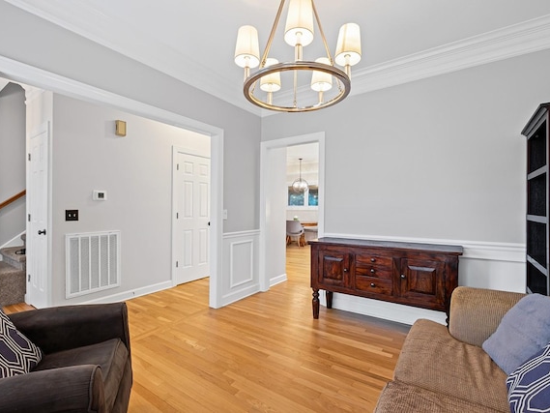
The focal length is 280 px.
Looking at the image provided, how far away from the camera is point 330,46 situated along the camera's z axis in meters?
2.49

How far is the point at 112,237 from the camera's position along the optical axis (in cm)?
338

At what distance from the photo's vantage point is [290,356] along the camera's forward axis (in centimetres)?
221

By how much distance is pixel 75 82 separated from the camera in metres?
2.03

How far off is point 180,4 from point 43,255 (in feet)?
9.03

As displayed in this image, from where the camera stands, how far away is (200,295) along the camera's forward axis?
12.1ft

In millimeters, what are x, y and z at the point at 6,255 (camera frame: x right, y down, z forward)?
(-3413, 627, 3607)

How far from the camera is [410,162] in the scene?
111 inches

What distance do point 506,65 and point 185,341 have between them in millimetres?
3613

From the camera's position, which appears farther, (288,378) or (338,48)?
(288,378)

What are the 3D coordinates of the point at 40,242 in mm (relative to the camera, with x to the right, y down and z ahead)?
(-2475, 378, 2993)

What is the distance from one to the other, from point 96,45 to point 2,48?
23.3 inches

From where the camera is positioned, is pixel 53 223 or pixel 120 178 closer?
pixel 53 223

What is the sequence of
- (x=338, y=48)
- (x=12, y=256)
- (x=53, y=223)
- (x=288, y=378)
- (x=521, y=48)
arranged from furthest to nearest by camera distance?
(x=12, y=256) → (x=53, y=223) → (x=521, y=48) → (x=288, y=378) → (x=338, y=48)

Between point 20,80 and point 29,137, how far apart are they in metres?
1.87

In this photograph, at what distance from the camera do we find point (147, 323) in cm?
280

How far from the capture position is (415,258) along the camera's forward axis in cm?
239

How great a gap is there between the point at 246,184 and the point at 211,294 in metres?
1.41

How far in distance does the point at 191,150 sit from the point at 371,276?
3.15 meters

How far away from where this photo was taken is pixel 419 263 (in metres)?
2.37

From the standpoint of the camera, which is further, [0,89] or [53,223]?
[0,89]

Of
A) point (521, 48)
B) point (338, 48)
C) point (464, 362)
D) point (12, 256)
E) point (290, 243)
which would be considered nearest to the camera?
point (464, 362)

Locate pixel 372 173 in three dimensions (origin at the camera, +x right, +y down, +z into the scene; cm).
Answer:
(104, -35, 303)
